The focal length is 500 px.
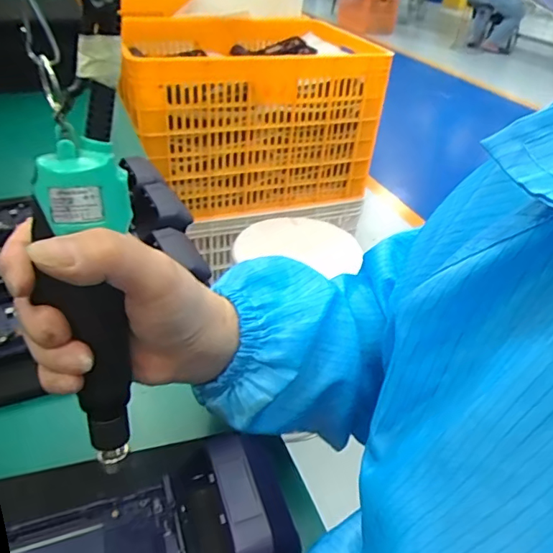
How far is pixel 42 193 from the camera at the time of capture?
0.23 m

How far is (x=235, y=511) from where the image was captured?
0.27 metres

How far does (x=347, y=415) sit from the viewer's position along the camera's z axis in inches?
13.74

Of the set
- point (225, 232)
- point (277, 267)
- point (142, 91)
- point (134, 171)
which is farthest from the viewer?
point (225, 232)

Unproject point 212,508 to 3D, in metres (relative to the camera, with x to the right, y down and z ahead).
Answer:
(-0.041, 0.150, 0.322)

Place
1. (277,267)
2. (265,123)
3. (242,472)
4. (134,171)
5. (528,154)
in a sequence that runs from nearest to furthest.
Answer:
(528,154) → (242,472) → (277,267) → (134,171) → (265,123)

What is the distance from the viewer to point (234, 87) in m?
1.12

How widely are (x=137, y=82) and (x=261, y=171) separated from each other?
14.77 inches

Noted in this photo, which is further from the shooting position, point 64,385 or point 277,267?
point 277,267

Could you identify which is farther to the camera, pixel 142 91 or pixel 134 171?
pixel 142 91

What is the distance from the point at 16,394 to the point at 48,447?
48mm

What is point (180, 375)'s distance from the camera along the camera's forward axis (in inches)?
11.54

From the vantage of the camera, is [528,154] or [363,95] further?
[363,95]

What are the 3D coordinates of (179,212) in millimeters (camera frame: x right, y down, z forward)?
(-103, -69, 529)

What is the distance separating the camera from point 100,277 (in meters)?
0.23

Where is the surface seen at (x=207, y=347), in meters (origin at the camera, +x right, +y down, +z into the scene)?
(-0.039, 0.040, 0.282)

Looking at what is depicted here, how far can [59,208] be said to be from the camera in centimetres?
22.8

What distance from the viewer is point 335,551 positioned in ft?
0.96

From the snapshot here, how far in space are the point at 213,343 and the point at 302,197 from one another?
3.665ft

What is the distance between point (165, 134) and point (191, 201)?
0.619ft

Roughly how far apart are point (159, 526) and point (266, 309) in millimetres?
148

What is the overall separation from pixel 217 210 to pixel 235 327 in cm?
103.3

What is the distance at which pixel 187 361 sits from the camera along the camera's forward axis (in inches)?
11.20
